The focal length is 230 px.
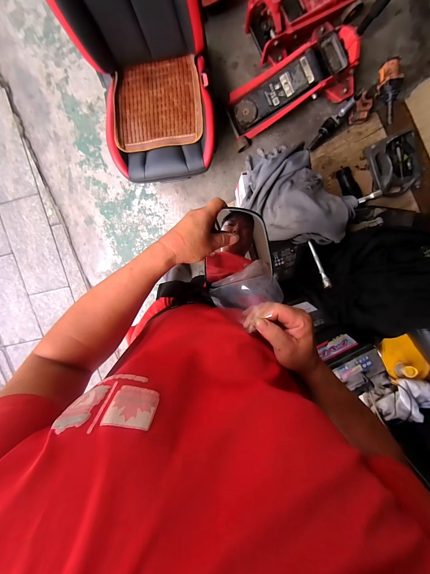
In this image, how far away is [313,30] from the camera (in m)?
1.107

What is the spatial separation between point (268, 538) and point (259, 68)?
1.689 meters

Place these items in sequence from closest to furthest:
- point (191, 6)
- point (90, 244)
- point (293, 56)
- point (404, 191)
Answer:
1. point (191, 6)
2. point (293, 56)
3. point (404, 191)
4. point (90, 244)

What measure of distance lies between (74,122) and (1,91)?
0.564 metres

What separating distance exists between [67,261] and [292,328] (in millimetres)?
1675

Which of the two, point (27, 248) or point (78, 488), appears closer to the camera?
point (78, 488)

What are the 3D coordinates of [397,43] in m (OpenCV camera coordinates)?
(0.920, -1.224, 1.171)

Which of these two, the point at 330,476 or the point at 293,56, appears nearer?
the point at 330,476

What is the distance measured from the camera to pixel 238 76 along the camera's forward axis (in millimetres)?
1215

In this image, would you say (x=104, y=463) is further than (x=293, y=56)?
No

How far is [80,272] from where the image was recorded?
1544 mm

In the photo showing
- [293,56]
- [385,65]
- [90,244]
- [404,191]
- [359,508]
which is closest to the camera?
[359,508]

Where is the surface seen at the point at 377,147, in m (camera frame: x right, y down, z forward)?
(0.836, -0.714, 1.193)

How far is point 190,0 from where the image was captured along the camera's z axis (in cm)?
78.0

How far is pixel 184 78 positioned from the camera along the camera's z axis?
1.053 metres

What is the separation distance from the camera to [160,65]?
1071 mm

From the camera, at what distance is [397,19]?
112.6 cm

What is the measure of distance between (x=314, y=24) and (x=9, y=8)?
1774 mm

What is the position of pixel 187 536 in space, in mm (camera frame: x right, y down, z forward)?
(-16, 147, 135)

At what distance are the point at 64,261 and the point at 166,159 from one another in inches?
39.77

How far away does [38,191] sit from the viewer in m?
1.510

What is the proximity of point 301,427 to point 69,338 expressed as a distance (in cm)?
28.7

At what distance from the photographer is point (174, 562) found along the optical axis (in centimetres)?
12.5
